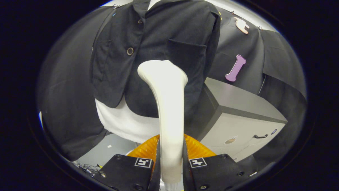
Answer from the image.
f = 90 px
Prompt: The grey cabinet seen at <243, 117> vs the black jacket seen at <159, 46>, which is nearer the lens?
A) the black jacket
B) the grey cabinet
Response: B

Prompt: Any idea how far the grey cabinet seen at <243, 117> is from the black jacket seen at <159, 46>?
A) 5.9 in
B) 10.4 in
C) 18.4 in
D) 32.5 in
Response: B

Prompt: distance camera the spot at pixel <208, 122>
A) 3.1 in
B) 1.4 in
C) 6.7 in
D) 0.7 in
Response: C

Prompt: Quick one: the spot at pixel <130, 53> or the spot at pixel <99, 130>, which is farther out from the camera?
A) the spot at pixel <130, 53>
B) the spot at pixel <99, 130>
Response: B

Prompt: Work out how far the spot at pixel <240, 81> is from the camera's viewpoint.
A) 26.0 in
B) 38.6 in
Response: A

